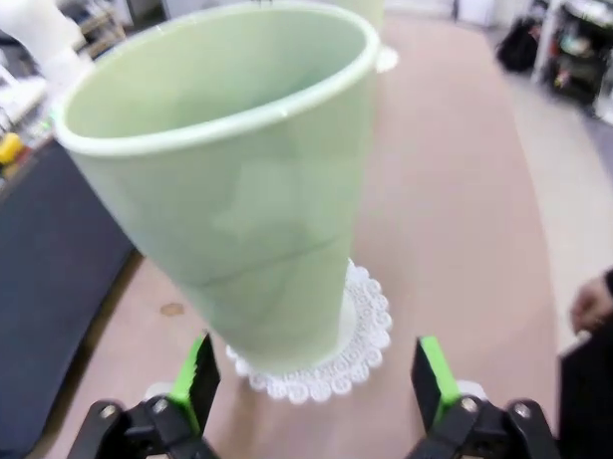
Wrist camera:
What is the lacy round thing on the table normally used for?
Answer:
It's normally used as a coaster or doily to protect the table and look decorative under a cup.
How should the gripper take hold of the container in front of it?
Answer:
Grip its sides gently and keep it upright.
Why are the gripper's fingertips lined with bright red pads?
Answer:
They're not red; they're bright green.
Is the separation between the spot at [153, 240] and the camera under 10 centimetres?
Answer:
Yes
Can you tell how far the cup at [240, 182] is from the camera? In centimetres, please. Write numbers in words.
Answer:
Seven centimetres
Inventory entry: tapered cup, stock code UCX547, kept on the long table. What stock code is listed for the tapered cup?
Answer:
UCX547
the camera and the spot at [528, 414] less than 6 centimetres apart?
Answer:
No
